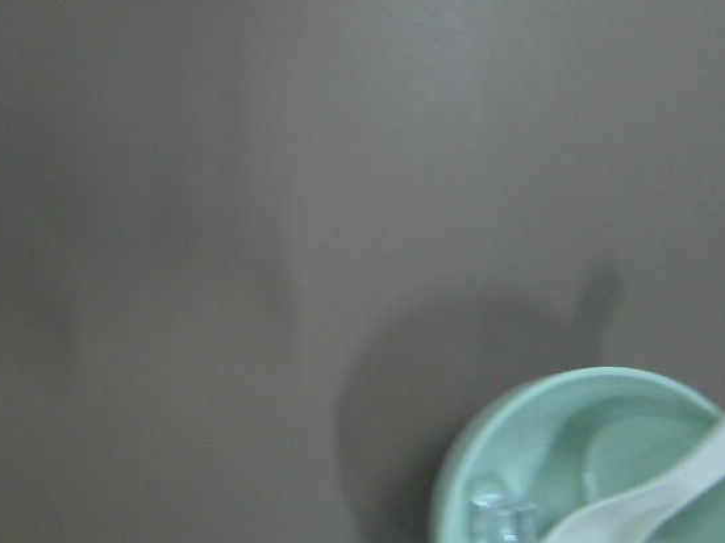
Prompt: Find the distance between the spot at (66, 183) and the camera. Reply in plain English.
Response: I'd estimate 9.8in.

Prompt: camera to the spot at (586, 292) distance pls
Reply in plain English.
Response: That's 11.4in.

Prompt: Is the distance from the camera to the spot at (670, 40) greater than the distance to the spot at (617, 517)? (yes/no)
Response: Yes.

